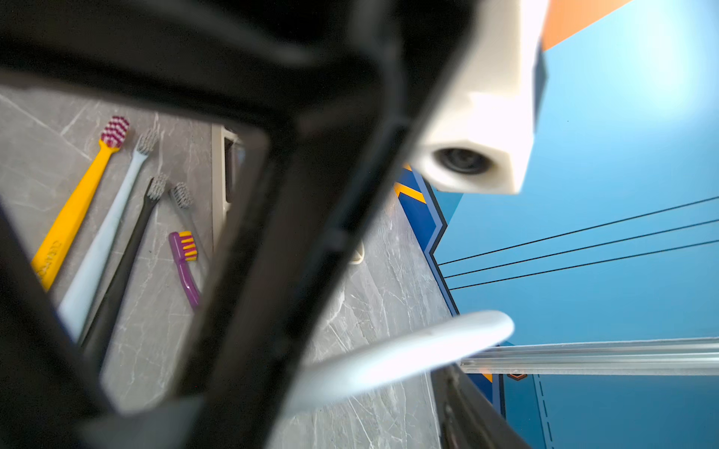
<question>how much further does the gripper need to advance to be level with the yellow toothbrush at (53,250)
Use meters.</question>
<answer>around 0.07 m</answer>
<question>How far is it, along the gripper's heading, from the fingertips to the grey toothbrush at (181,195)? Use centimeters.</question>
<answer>around 15 cm</answer>
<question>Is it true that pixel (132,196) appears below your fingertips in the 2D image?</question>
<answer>no</answer>
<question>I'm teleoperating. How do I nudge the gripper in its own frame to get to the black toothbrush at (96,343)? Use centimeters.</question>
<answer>left 16 cm, down 5 cm, forward 5 cm</answer>
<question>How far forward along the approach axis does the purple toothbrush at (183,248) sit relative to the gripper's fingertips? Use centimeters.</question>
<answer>around 11 cm</answer>
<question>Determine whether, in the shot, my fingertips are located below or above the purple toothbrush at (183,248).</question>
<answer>below</answer>
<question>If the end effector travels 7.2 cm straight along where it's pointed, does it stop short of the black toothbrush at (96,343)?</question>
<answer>no</answer>
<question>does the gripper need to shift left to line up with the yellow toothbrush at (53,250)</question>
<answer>yes</answer>
